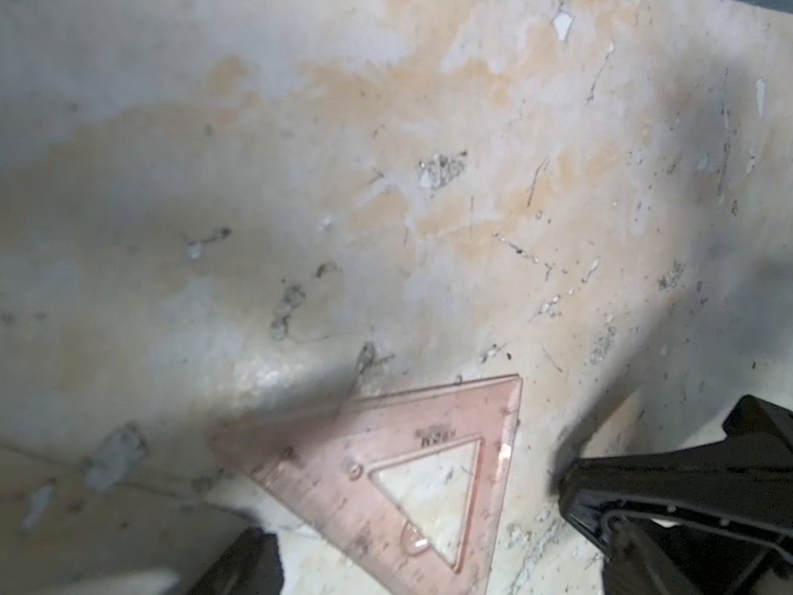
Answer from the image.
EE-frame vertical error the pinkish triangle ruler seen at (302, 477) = up 0.4 inches
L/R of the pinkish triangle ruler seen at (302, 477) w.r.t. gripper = left
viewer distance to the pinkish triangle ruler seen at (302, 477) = 3.8 inches
